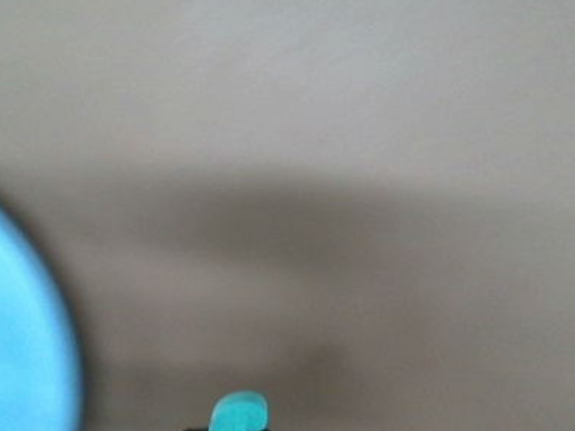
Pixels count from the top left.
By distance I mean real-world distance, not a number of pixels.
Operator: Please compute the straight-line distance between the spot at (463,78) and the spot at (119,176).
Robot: 5.5 inches.
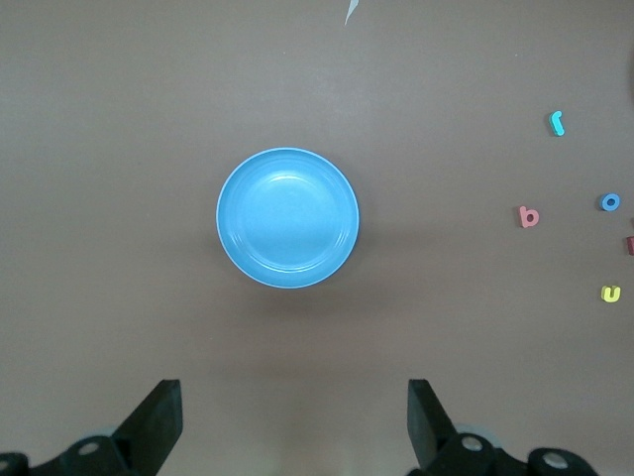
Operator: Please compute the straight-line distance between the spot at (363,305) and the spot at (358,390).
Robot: 5.6 inches.
